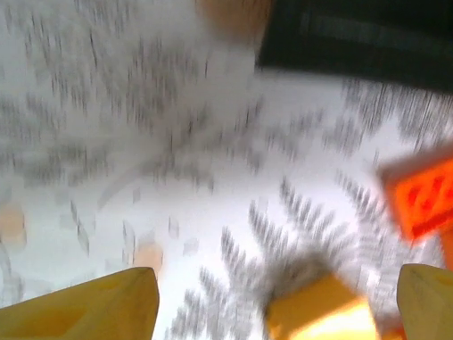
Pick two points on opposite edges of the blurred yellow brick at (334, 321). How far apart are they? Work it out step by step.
Real span ≈ 4.9 cm
Edges: (267, 321), (374, 321)
Apparent span = 374 − 267 = 107 px
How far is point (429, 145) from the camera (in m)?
0.193
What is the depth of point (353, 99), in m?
0.181
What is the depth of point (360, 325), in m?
0.148
